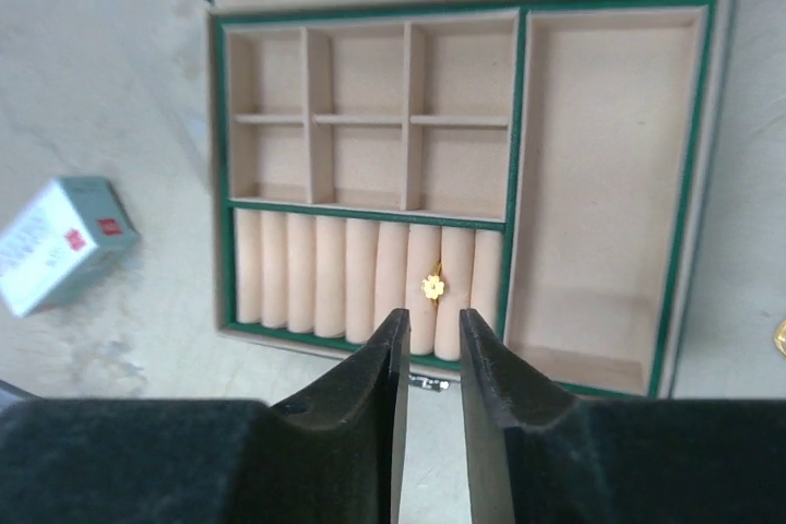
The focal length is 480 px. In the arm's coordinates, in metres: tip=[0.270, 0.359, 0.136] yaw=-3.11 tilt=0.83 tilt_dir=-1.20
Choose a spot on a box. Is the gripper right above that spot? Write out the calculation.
Box: at (52, 253)
Spot straight below the gripper: (485, 287)
Offset right in the picture ≈ -0.312 m
Offset up in the picture ≈ 0.004 m
Picture right, in the arm's axes = (cos(yaw), sin(yaw)) = (cos(-3.11), sin(-3.11)) = (-1.000, -0.032)
Picture up, in the arm's axes = (-sin(yaw), cos(yaw)) = (0.032, -1.000)
Move = offset right × picture right + offset up × picture up = -0.312 × (-1.000, -0.032) + 0.004 × (0.032, -1.000) = (0.312, 0.006) m
New position = tip + move = (0.270, 0.359) + (0.312, 0.006) = (0.582, 0.365) m
Length of the move = √(0.312² + 0.006²) = 0.312 m
Lined up (within 0.02 m)? 0.312 ≥ 0.02, so no
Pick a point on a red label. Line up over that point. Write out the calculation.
Red label: at (110, 226)
Spot straight below the gripper: (485, 287)
Offset right in the picture ≈ -0.277 m
Offset up in the picture ≈ 0.023 m
Picture right, in the arm's axes = (cos(yaw), sin(yaw)) = (cos(-3.11), sin(-3.11)) = (-1.000, -0.032)
Picture up, in the arm's axes = (-sin(yaw), cos(yaw)) = (0.032, -1.000)
Move = offset right × picture right + offset up × picture up = -0.277 × (-1.000, -0.032) + 0.023 × (0.032, -1.000) = (0.278, -0.014) m
New position = tip + move = (0.270, 0.359) + (0.278, -0.014) = (0.548, 0.345) m
Length of the move = √(0.278² + (-0.014)²) = 0.278 m
Lined up before moving (within 0.02 m)? 0.278 ≥ 0.02, so no
